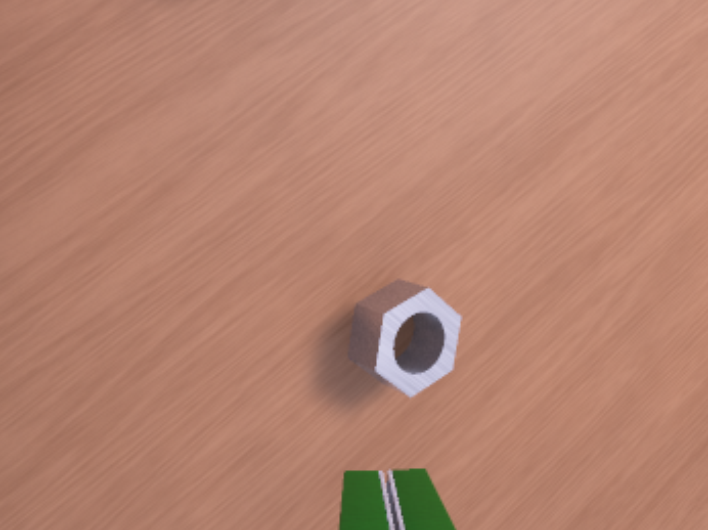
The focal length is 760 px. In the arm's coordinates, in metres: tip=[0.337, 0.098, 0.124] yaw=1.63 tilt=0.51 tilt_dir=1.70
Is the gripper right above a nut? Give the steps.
Nut: at (424, 342)
Spot straight below the gripper: (162, 348)
Offset right in the picture: about 0.089 m
Offset up in the picture: about -0.012 m
Picture right, in the arm's axes = (cos(yaw), sin(yaw)) = (cos(1.63), sin(1.63)) = (-0.059, 0.998)
Picture up, in the arm's axes = (-sin(yaw), cos(yaw)) = (-0.998, -0.059)
Move = offset right * picture right + offset up * picture up = 0.089 * (-0.059, 0.998) + (-0.012) * (-0.998, -0.059) = (0.007, 0.090) m
Goal = tip + move = (0.337, 0.098) + (0.007, 0.090) = (0.344, 0.188) m
Length of the move = sqrt(0.007^2 + 0.090^2) = 0.090 m
Lined up (within 0.02 m)? 0.090 >= 0.02, so no
